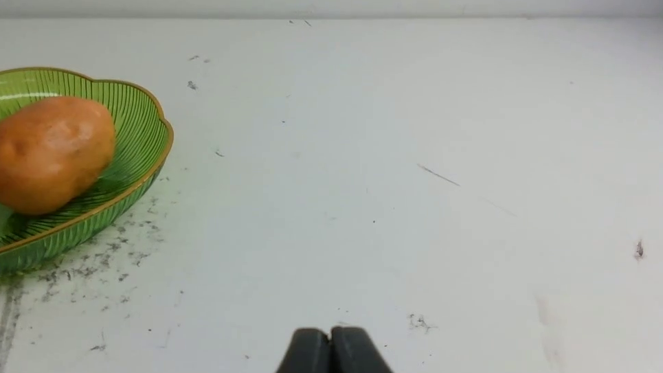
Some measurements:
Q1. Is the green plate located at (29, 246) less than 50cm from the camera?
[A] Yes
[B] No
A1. [A]

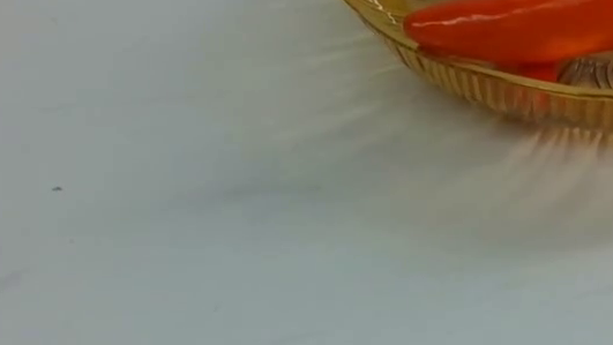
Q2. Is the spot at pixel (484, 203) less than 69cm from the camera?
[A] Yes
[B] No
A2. [A]

